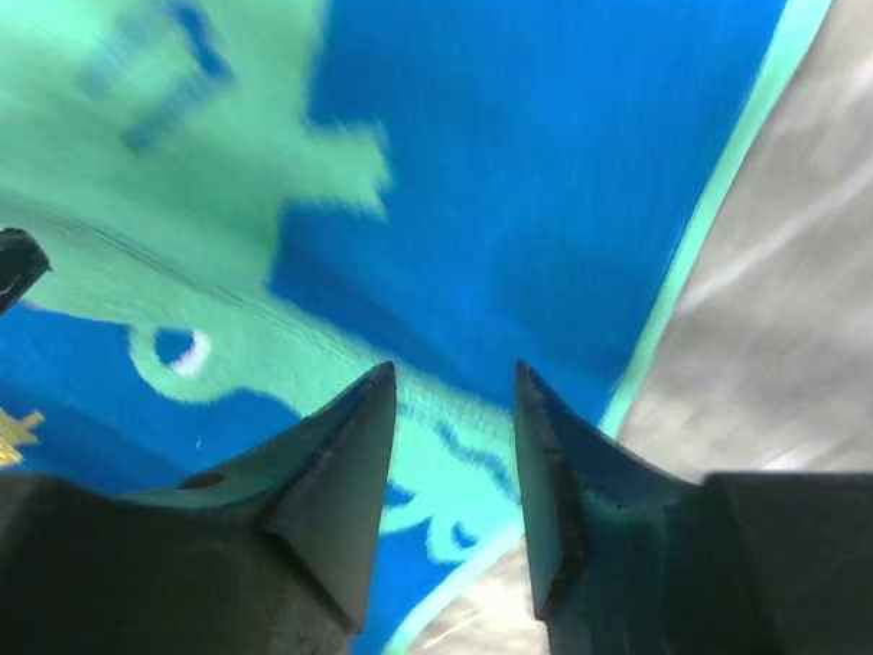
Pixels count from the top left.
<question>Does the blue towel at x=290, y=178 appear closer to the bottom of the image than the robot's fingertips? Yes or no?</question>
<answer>No.</answer>
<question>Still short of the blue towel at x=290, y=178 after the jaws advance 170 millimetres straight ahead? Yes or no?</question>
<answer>No.</answer>
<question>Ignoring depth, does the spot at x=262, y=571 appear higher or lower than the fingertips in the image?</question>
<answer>Lower.</answer>
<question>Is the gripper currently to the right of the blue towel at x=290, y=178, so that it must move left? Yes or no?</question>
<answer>Yes.</answer>
